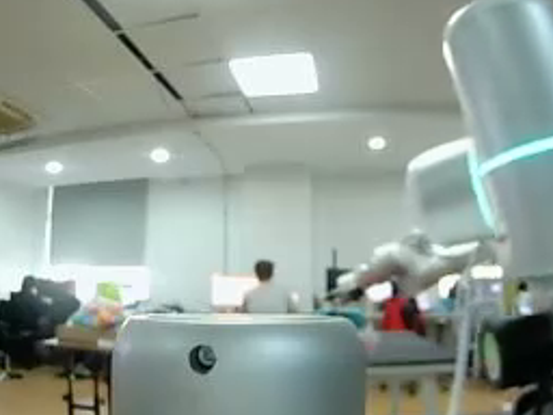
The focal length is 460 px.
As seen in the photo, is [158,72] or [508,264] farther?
[158,72]

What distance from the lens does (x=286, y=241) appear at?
5.17 m

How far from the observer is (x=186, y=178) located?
538.5 cm

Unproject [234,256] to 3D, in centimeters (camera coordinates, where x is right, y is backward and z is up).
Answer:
(-47.6, -516.5, -55.1)

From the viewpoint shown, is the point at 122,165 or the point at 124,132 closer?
the point at 124,132

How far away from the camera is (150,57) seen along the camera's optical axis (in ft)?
10.05

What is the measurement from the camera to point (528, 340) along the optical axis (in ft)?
0.77

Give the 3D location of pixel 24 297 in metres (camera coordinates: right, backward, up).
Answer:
(-3.097, -4.965, -1.068)

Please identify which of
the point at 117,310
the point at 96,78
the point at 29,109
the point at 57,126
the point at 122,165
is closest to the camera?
the point at 117,310

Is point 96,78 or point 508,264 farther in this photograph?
point 96,78

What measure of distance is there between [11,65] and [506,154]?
3.52 m

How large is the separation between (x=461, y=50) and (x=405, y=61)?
10.562 feet

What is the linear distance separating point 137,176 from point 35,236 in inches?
64.52

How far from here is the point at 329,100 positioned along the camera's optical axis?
395.7 centimetres

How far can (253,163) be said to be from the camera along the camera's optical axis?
17.164ft

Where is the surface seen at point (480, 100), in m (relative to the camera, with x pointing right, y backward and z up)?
(0.133, -0.272, 0.071)

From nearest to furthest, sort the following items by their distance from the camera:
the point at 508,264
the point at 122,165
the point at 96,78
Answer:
the point at 508,264
the point at 96,78
the point at 122,165

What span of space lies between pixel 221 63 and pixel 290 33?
623mm

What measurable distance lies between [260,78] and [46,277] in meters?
3.81

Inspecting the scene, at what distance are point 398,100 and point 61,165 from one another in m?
3.74

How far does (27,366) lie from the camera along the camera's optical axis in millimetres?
4643

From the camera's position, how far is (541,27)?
9.78 inches

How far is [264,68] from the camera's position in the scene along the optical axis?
3297mm
